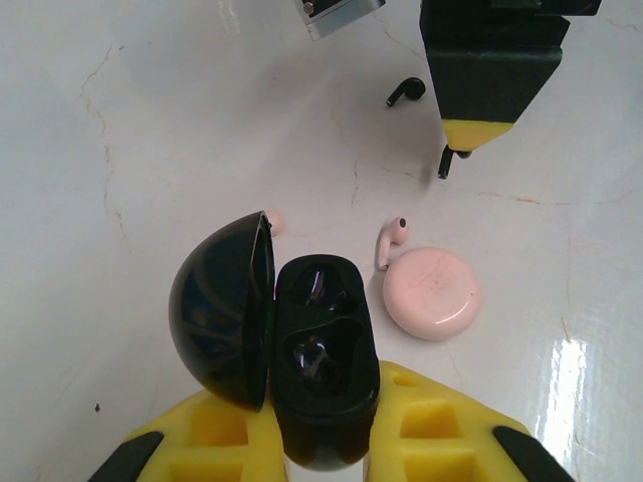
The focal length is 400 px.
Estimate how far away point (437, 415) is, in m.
0.073
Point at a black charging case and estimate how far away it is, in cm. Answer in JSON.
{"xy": [242, 330], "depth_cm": 6.7}
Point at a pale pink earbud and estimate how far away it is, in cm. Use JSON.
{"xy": [396, 233], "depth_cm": 22.6}
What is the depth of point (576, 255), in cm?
22.8
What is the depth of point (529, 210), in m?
0.245
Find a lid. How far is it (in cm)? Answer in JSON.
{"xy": [222, 301], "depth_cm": 7.0}
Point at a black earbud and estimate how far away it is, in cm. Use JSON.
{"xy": [412, 87], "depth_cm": 29.8}
